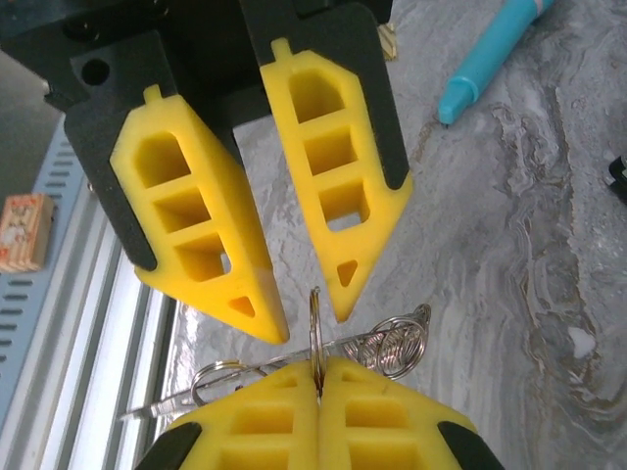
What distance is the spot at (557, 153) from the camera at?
about 34.2 cm

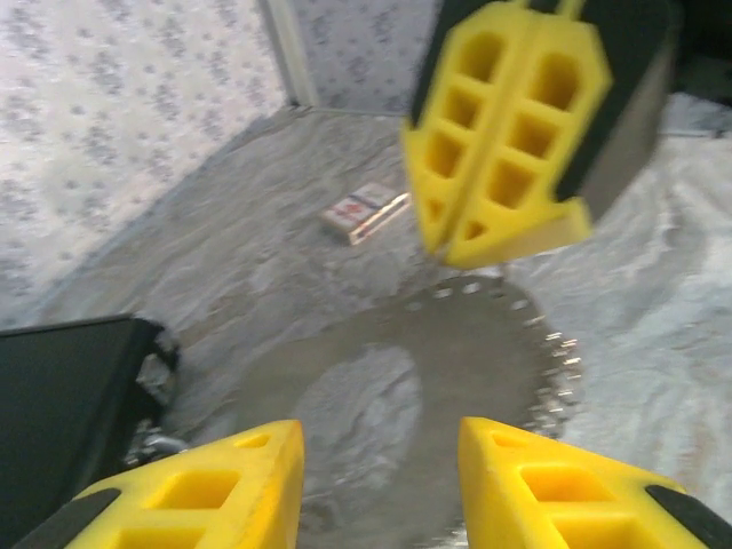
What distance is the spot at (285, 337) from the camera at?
about 40.9 cm

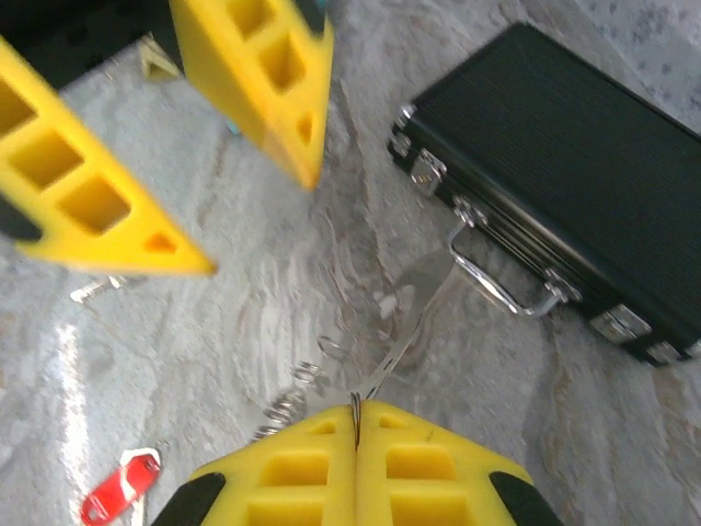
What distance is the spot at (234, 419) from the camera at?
about 29.4 cm

